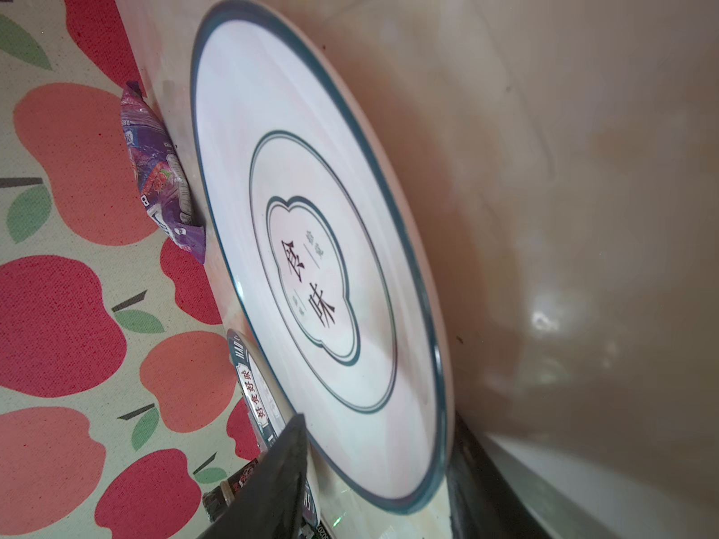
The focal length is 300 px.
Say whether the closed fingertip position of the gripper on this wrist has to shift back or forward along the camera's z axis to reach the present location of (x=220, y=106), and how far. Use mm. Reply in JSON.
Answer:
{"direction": "forward", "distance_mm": 40}

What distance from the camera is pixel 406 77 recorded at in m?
0.063

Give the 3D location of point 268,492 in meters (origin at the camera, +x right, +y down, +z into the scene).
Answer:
(-0.020, 0.045, 0.068)

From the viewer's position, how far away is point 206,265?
1.377 feet

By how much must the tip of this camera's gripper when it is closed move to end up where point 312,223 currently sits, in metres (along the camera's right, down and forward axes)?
(-0.021, -0.064, 0.014)

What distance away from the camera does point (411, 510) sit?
10.1 centimetres

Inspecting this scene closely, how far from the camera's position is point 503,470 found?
0.084m

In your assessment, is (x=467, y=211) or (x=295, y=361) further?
(x=295, y=361)

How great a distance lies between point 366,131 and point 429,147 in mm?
14

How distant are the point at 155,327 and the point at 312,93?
52.6 cm

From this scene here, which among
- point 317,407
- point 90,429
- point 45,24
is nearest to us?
point 317,407

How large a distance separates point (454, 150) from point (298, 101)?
0.154ft

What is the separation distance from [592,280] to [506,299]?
0.017 meters

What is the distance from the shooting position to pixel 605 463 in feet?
0.196

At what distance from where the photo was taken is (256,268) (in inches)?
7.29

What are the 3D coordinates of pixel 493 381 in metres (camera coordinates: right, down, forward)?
(0.034, 0.026, 0.076)

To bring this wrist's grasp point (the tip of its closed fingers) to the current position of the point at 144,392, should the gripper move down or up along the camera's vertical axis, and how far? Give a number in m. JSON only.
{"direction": "down", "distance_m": 0.135}

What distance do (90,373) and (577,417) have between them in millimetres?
588

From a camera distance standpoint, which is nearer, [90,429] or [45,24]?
[45,24]

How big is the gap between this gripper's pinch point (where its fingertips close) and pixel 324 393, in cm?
6.2

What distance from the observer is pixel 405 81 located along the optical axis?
0.209 feet

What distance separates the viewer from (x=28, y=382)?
412 millimetres

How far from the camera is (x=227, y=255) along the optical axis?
0.210 m

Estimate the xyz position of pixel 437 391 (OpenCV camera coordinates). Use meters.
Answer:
(0.020, 0.028, 0.076)

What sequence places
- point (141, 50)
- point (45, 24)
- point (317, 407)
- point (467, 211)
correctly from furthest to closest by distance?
point (45, 24) > point (141, 50) > point (317, 407) > point (467, 211)

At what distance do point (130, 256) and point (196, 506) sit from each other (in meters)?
0.480

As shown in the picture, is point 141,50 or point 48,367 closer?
point 141,50
